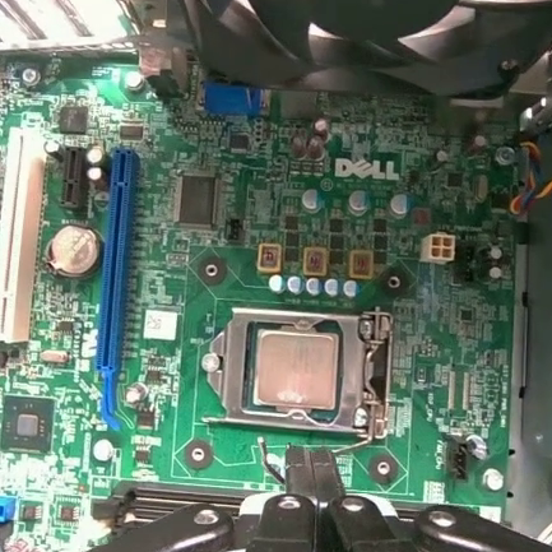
narrower than 6 cm, the small square silver-topped cpu at (296,361)? Yes
From where this photo was taken, how far away is the green motherboard at (273,249)? 20.2 cm
What's the camera depth reading for the small square silver-topped cpu at (296,361)? 19.9 cm
